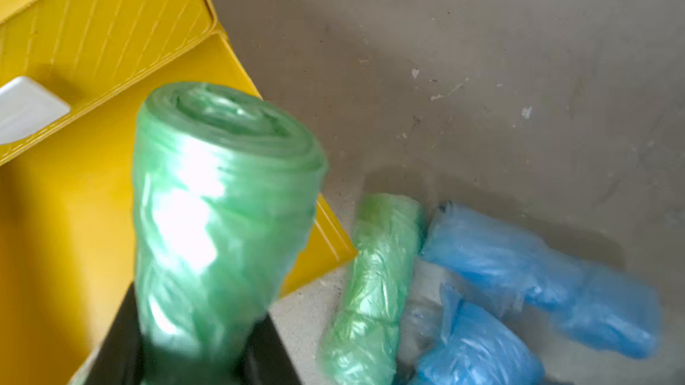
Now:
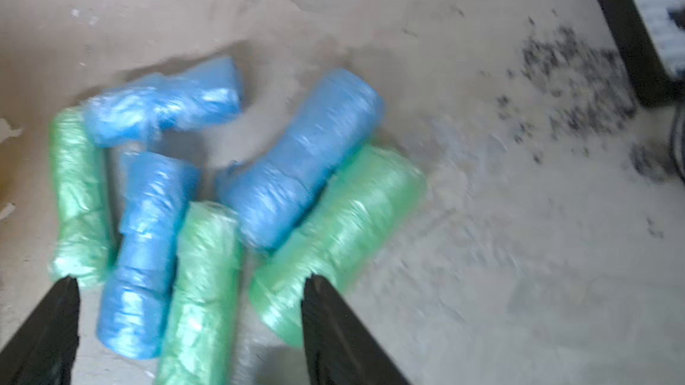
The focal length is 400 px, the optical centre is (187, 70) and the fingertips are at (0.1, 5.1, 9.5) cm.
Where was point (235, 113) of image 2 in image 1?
[627, 355]
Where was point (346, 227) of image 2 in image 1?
out of view
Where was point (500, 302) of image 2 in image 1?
out of view
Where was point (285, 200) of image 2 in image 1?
out of view
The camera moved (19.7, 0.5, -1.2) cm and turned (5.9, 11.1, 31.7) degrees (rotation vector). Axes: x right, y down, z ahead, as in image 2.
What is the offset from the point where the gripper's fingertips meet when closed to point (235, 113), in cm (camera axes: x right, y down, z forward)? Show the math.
Match in image 1: (627, 355)
Lens distortion: small
Corrected for the turn = (627, 355) rotated by (-5.9, -11.1, -31.7) degrees = (575, 134)
Shift in x = 575 − 235 = 340 px
Pixels from centre = 575 − 187 = 388 px
Depth = (focal length × move right − pixels from centre × move ahead) / shift = (400 × 19.7 − 388 × (-1.2)) / 340 = (7880 − (-465.6)) / 340 = 8345.6 / 340 = 24.5 cm
Right of the camera ≈ 2.9 cm
Down from the camera ≈ 2.4 cm
From the fingertips = (right, down, depth) − fingertips = (2.9, 2.4, 24.5) − (0.1, 5.1, 9.5) = (2.8, -2.7, 15.0) cm
Between the fingers? no
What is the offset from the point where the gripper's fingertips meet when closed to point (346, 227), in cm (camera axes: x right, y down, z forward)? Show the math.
Match in image 1: out of view, so can't triangulate
Depth ≈ 20.1 cm
Right of the camera ≈ 8.0 cm
Down from the camera ≈ 7.3 cm
From the fingertips = (right, down, depth) − fingertips = (8.0, 7.3, 20.1) − (0.1, 5.1, 9.5) = (7.9, 2.2, 10.6) cm
Between the fingers? no
